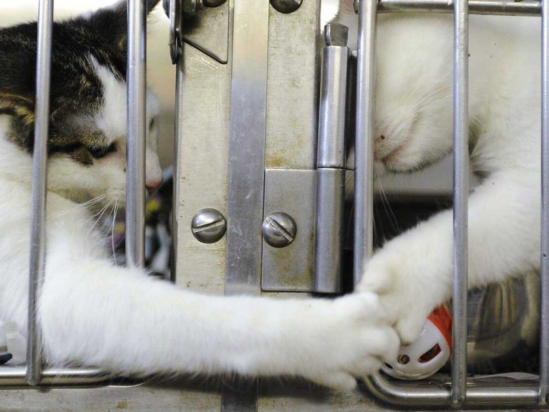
[request] From this vantage point, how far off is the point at (224, 301) in cm?
[reply] 36.0
[request] How far is the plastic cat toy at (424, 349) from the point at (276, 305) in cm?
[reply] 7.1
[request] distance from camera to the plastic cat toy at (424, 349) in cm?
[reply] 37.8
[request] Between the point at (2, 264) and the point at (491, 224), what's the distance in cm?
[reply] 22.8
[request] Depth of the point at (276, 305) from the viewer in cm?
[reply] 35.8
[request] From where this photo was taken, how far away is the point at (2, 264) in cm?
[reply] 40.7
[request] Does the point at (491, 224) lie beyond 20 centimetres of the camera? Return a boolean.
[reply] true
